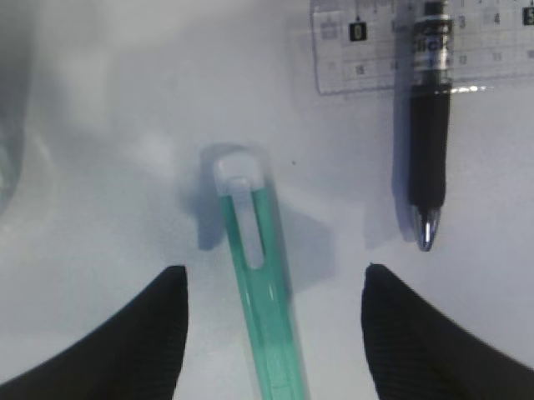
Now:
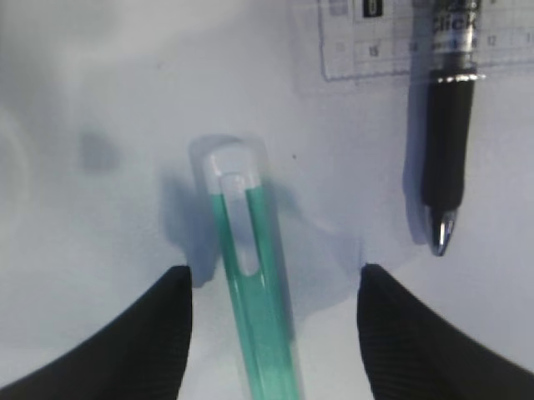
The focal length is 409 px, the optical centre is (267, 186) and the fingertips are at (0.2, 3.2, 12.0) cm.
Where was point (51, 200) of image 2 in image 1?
[75, 201]
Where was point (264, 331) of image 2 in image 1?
[269, 320]
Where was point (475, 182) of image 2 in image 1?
[455, 184]
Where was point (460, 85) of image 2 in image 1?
[437, 98]
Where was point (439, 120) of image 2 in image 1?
[420, 129]
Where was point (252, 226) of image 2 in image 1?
[257, 224]
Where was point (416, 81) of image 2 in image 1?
[399, 95]
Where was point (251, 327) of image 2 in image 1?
[258, 316]
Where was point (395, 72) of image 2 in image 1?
[379, 87]
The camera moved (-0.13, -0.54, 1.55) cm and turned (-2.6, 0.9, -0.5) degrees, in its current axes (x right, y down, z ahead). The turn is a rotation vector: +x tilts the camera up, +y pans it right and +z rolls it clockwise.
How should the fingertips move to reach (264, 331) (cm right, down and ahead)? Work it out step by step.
Same point in image 1: (269, 320)
Lens distortion: small
With the camera's turn undone = (269, 320) rotated by (2.6, -0.9, 0.5) degrees = (262, 300)
Shift in y = 300 - 331 = -31 px
Pixels from centre = 300 - 186 = 114 px
Depth = (focal length * move down - pixels from centre * move ahead) / shift = (409 * (-0.54) - 114 * 1.55) / (-31) = (-220.86 - 176.7) / (-31) = -397.56 / (-31) = 12.8 cm
Right of the camera = (x - centre x) * depth / focal length = (264 - 267) * 12.8 / 409 = -0.1 cm
Down from the camera = (y - centre y) * depth / focal length = (331 - 186) * 12.8 / 409 = 4.5 cm
From the fingertips = (right, down, depth) - fingertips = (-0.1, 4.5, 12.8) - (0.2, 3.2, 12.0) = (-0.3, 1.3, 0.8) cm
Would the fingertips close on that exact spot? maybe
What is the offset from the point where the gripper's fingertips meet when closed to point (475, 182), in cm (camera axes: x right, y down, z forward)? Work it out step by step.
Same point in image 1: (455, 184)
Lens distortion: small
With the camera's turn undone = (455, 184) rotated by (2.6, -0.9, 0.5) degrees = (448, 167)
Shift in x = 448 - 475 = -27 px
Pixels from centre = 448 - 267 = 181 px
Depth = (focal length * move right - pixels from centre * move ahead) / shift = (409 * (-0.13) - 181 * 1.55) / (-27) = (-53.17 - 280.55) / (-27) = -333.72 / (-27) = 12.4 cm
Right of the camera = (x - centre x) * depth / focal length = (475 - 267) * 12.4 / 409 = 6.3 cm
Down from the camera = (y - centre y) * depth / focal length = (182 - 186) * 12.4 / 409 = -0.1 cm
From the fingertips = (right, down, depth) - fingertips = (6.3, -0.1, 12.4) - (0.2, 3.2, 12.0) = (6.1, -3.3, 0.4) cm
Would the fingertips close on that exact spot? no
